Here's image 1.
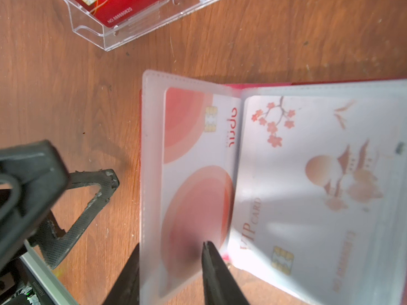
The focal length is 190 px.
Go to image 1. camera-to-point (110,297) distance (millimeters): 59
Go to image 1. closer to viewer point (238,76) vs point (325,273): point (325,273)
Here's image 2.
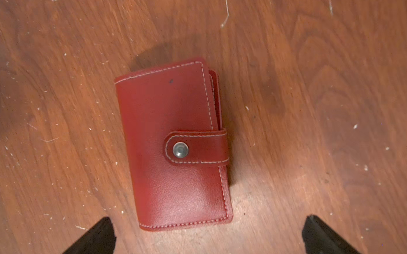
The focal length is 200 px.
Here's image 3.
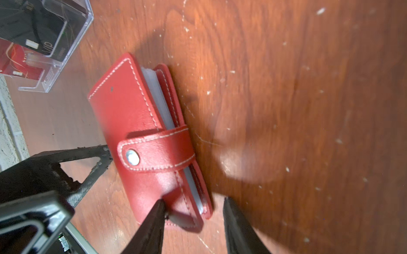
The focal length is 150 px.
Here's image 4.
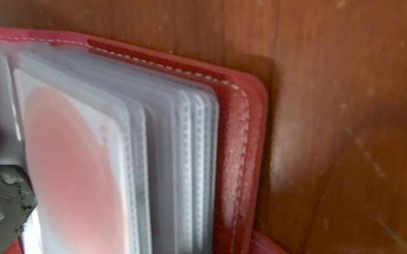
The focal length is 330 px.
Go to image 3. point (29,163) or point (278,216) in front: point (278,216)
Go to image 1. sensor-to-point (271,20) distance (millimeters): 107
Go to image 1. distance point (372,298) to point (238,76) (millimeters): 112
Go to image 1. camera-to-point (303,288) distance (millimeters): 99
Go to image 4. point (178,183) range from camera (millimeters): 82
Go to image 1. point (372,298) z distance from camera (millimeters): 89
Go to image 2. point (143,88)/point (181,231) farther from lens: point (181,231)
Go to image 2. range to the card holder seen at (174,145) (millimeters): 131
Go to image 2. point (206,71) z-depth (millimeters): 127
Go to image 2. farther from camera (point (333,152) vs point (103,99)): point (103,99)
